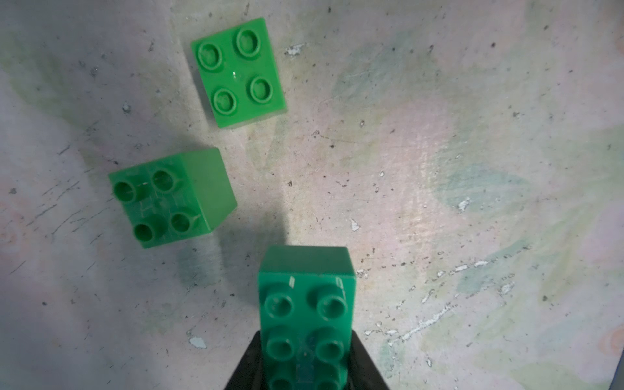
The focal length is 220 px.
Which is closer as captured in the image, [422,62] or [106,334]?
[422,62]

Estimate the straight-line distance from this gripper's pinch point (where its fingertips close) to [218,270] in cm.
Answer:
6.9

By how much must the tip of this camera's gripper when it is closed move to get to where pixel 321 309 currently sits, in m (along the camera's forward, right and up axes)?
(-0.024, 0.005, 0.020)

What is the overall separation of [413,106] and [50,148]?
0.19m

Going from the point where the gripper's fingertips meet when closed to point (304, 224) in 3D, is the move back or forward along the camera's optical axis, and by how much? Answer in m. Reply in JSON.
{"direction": "forward", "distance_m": 0.032}

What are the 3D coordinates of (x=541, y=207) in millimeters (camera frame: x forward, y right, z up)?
(123, 133, 1)

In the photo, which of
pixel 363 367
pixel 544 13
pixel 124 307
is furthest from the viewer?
pixel 124 307

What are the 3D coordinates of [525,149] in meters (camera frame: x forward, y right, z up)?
(0.113, 0.114, 0.029)

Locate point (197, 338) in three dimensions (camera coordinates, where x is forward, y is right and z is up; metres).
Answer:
(0.153, -0.075, -0.085)

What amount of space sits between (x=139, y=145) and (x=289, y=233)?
90mm

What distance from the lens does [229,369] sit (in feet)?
0.53

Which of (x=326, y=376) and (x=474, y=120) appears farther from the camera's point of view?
(x=474, y=120)

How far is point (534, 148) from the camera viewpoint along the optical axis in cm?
11.3

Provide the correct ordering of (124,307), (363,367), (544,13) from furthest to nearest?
(124,307)
(544,13)
(363,367)

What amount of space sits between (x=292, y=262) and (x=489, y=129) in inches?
4.61

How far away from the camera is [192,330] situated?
151 mm

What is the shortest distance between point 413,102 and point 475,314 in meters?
0.13

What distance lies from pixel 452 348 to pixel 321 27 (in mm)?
202

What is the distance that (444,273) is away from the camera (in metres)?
0.14

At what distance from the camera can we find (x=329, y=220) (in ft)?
0.41

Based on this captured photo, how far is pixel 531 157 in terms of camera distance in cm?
11.5

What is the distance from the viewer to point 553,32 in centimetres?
9.8

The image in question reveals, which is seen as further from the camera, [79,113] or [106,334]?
[106,334]

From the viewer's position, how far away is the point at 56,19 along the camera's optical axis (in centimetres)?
9.8

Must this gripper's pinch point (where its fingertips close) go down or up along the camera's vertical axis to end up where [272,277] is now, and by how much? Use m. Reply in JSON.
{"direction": "up", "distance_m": 0.030}

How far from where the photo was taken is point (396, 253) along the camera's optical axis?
0.433 ft
